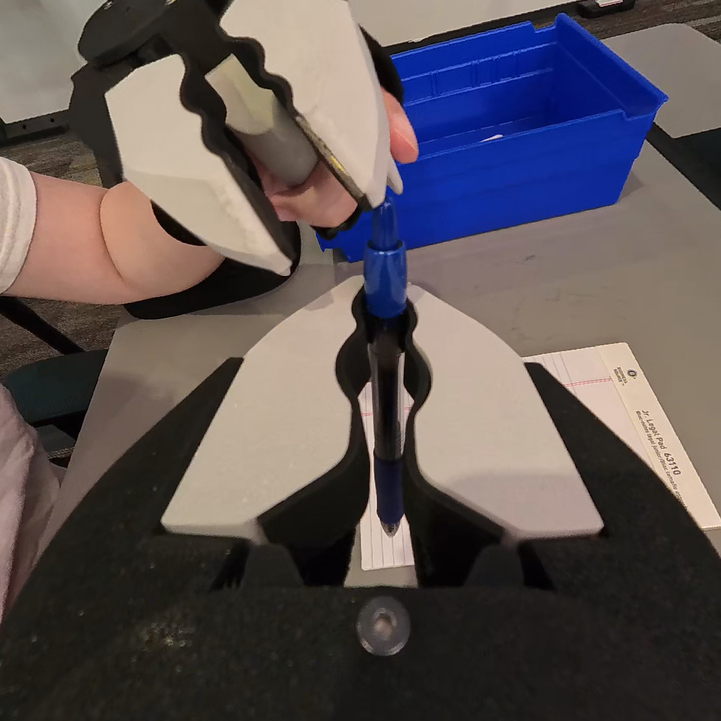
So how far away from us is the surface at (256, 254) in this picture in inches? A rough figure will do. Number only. 4
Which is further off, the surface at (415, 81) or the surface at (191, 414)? surface at (415, 81)
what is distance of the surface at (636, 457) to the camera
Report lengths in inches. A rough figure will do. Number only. 3
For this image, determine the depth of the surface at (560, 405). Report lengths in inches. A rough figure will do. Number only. 3
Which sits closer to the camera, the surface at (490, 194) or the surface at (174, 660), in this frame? surface at (174, 660)
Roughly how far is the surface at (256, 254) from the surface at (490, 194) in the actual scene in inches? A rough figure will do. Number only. 13
